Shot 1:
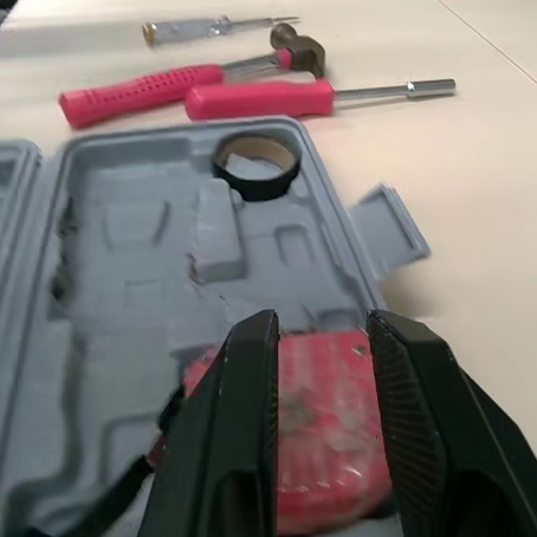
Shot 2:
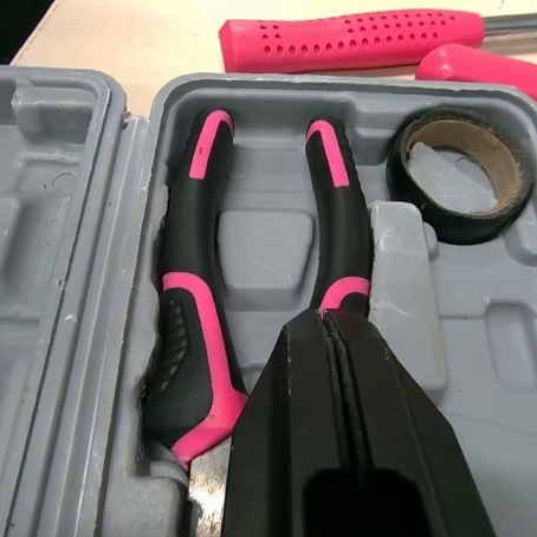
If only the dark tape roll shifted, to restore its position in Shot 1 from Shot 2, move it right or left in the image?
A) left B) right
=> A
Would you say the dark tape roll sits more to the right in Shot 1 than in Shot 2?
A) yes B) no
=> B
